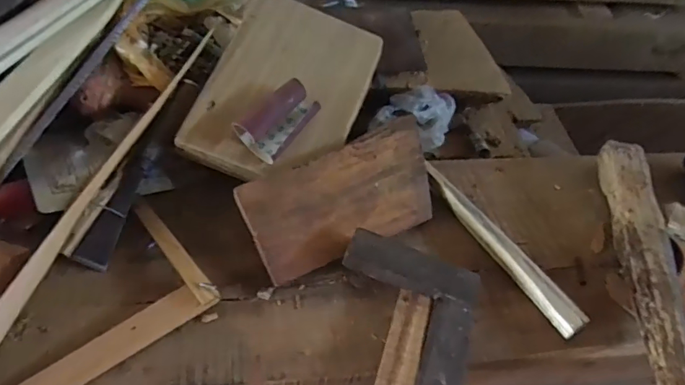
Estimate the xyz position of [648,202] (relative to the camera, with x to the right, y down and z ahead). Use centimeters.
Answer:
(37.4, 1.2, 57.4)

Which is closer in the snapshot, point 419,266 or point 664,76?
point 419,266

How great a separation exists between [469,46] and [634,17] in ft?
2.086

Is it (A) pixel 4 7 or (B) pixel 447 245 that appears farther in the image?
(A) pixel 4 7

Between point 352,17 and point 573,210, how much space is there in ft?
1.549

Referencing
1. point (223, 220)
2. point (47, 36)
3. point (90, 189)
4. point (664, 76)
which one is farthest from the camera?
point (664, 76)

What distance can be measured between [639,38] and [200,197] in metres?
1.090

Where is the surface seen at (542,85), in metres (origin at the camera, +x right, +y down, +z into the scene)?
(0.541, -0.290, 1.269)

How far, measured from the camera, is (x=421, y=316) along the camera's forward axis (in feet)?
1.558

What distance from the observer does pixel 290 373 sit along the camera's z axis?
45.0 cm

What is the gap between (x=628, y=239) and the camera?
0.539 metres

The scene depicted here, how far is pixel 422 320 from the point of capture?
472 millimetres

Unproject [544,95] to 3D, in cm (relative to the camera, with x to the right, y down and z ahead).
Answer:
(55.2, -26.6, 128.3)

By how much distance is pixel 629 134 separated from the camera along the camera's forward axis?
1394 mm

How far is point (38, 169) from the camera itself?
1.779ft

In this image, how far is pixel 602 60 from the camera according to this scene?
1.156 metres

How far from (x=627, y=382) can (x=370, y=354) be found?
347 millimetres

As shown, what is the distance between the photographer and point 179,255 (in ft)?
1.639

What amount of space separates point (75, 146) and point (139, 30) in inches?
7.61

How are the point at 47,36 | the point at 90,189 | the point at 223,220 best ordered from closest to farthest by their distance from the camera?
the point at 90,189 < the point at 223,220 < the point at 47,36

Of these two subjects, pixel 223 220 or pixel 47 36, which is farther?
pixel 47 36

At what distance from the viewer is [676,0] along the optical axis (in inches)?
42.08

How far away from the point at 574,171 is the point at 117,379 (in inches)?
24.99
